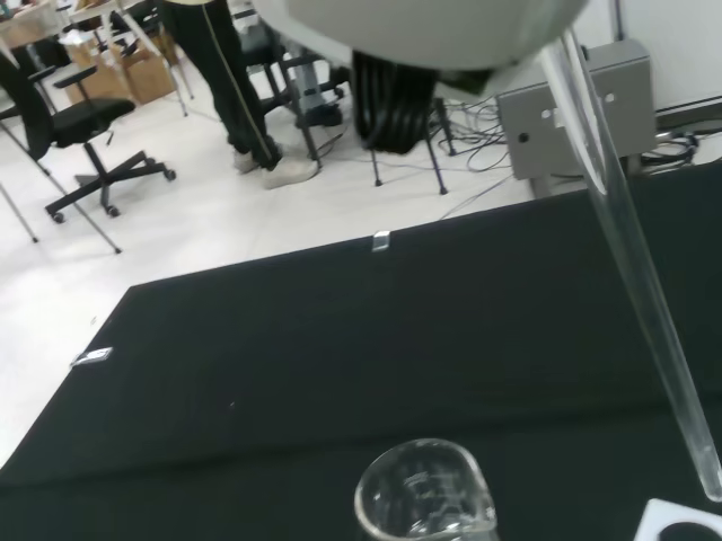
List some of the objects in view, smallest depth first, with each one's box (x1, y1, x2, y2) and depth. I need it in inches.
1. glass beaker: [354, 438, 498, 541]; 16.0 in
2. silver metal clip: [70, 347, 113, 369]; 30.6 in
3. silver metal clip: [372, 231, 390, 252]; 32.1 in
4. gray metal box: [498, 39, 655, 179]; 85.4 in
5. black office chair: [0, 55, 176, 223]; 130.8 in
6. cardboard box: [67, 42, 174, 105]; 196.5 in

